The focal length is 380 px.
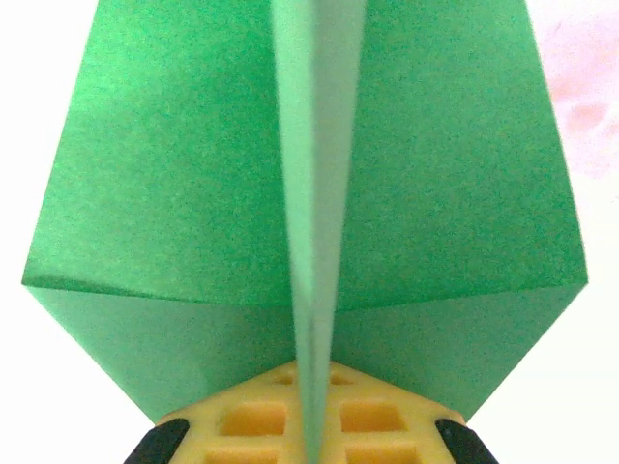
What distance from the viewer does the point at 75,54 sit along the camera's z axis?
112 millimetres

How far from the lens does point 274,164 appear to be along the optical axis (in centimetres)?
7.5

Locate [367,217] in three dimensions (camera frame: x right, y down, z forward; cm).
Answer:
(1.1, -0.4, 7.5)

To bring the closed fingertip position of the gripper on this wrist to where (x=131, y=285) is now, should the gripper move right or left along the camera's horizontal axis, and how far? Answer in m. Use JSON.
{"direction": "left", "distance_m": 0.034}

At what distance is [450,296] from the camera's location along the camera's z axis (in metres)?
0.074

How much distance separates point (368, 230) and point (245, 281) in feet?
0.084

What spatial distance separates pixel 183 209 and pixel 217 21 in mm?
42

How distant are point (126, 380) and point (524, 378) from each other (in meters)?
0.115

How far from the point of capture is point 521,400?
0.119m

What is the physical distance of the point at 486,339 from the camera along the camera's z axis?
8.5 cm

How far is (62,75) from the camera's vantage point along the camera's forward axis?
0.376 feet

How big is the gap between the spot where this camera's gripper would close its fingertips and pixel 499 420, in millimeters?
71

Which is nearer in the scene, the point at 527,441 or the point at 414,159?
the point at 414,159

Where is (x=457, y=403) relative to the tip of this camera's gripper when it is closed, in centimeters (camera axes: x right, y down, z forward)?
(4.1, 1.1, 1.2)

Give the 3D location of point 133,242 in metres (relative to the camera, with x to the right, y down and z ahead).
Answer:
(-0.034, 0.001, 0.072)

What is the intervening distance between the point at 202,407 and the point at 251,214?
37 mm

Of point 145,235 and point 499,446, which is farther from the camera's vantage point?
point 499,446

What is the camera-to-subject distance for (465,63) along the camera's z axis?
8.2 centimetres

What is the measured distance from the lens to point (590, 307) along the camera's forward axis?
4.29 inches

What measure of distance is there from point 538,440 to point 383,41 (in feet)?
0.423

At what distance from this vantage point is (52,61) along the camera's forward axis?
0.374 feet

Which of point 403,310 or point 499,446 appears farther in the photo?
point 499,446

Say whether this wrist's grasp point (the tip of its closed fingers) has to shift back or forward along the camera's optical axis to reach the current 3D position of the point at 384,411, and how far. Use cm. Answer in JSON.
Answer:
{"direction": "back", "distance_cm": 2.3}

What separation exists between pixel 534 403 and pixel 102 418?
6.09 inches

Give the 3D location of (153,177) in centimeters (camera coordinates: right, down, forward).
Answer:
(-3.1, -1.2, 7.5)
